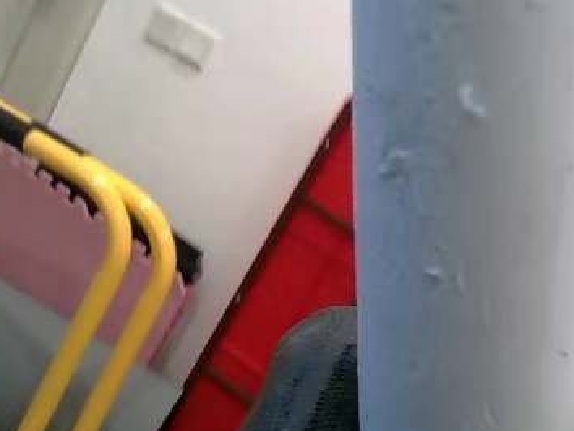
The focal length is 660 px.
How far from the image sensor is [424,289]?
57 mm

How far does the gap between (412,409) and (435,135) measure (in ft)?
0.08

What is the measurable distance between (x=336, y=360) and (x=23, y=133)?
103.2cm

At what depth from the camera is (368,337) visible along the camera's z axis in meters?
0.06

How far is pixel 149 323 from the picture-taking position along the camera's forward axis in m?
1.03

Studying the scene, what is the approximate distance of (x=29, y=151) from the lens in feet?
3.35

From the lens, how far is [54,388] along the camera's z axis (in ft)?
3.42

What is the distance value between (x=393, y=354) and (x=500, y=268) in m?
0.01

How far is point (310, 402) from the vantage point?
0.219ft

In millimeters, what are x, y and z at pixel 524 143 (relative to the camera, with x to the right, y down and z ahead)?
(21, -6, 57)

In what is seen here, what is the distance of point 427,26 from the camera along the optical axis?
0.06m

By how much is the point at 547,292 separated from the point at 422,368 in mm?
13

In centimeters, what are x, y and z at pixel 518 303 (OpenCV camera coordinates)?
(2.0, 0.8, 5.5)

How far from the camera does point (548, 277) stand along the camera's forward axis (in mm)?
56

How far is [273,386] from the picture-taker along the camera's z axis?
0.231ft

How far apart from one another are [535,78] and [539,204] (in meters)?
0.01

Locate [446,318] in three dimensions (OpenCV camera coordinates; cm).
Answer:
(1.4, 0.9, 5.6)
